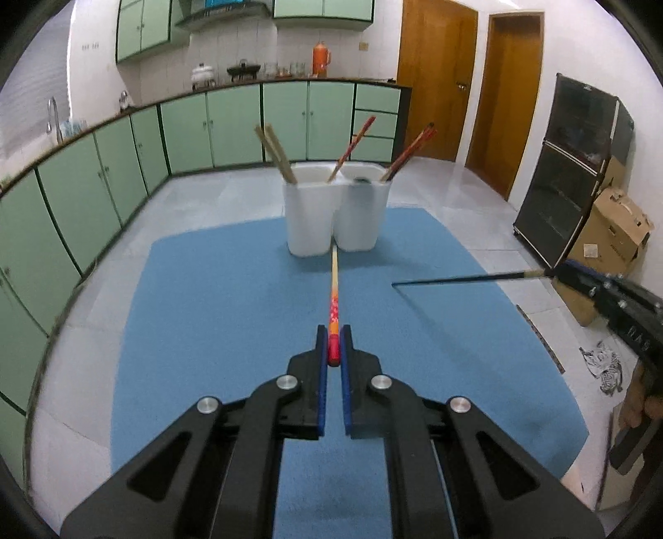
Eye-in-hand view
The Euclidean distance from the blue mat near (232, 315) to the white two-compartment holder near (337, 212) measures 20 cm.
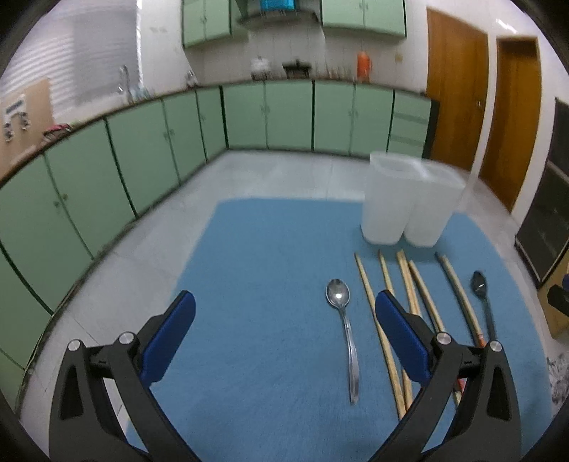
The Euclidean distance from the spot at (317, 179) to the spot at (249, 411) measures 163 cm.
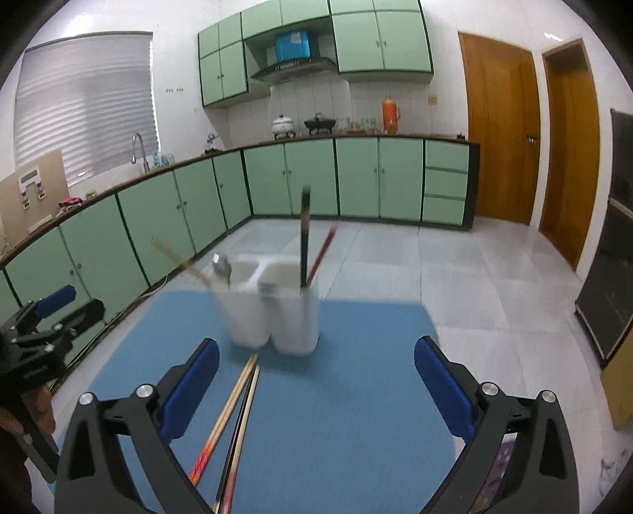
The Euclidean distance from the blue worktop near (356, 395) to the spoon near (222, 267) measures 26 cm.
